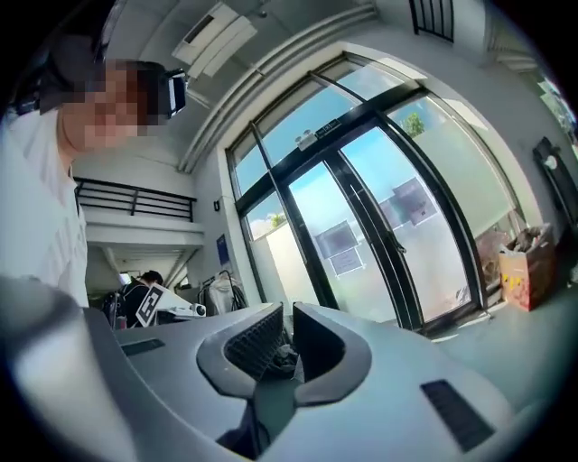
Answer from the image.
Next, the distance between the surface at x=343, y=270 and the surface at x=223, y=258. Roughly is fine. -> approximately 1.6 m
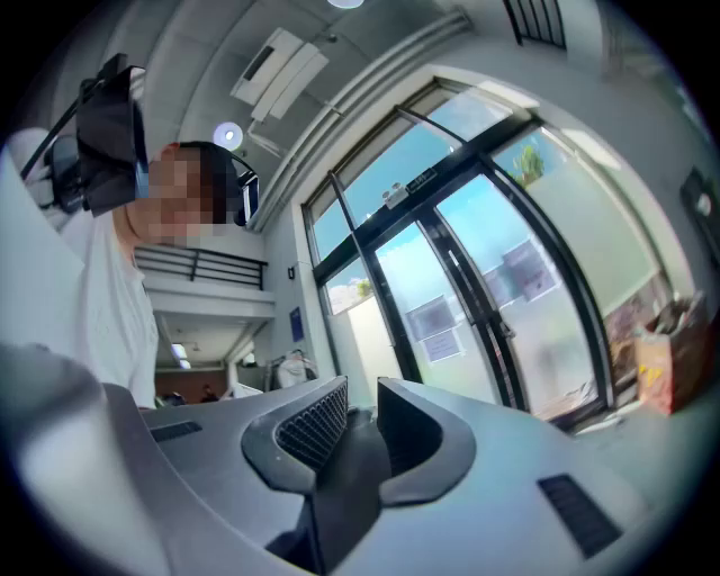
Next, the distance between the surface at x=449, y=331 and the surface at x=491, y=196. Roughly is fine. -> approximately 1.2 m
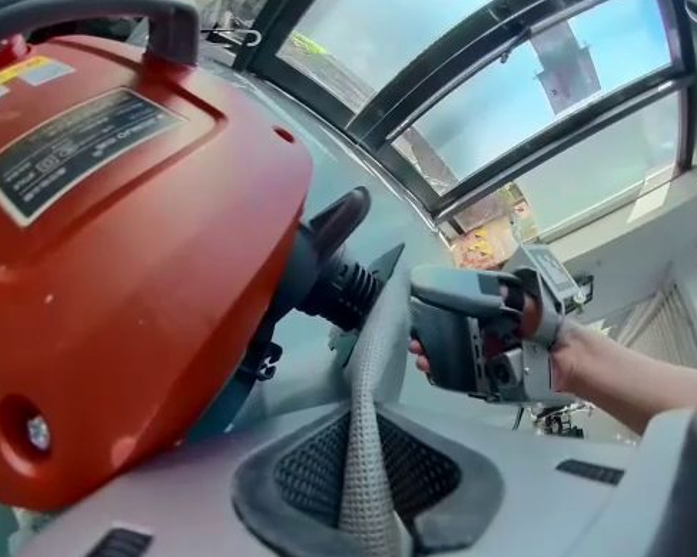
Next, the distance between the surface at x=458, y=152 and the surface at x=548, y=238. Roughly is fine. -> approximately 1.2 m
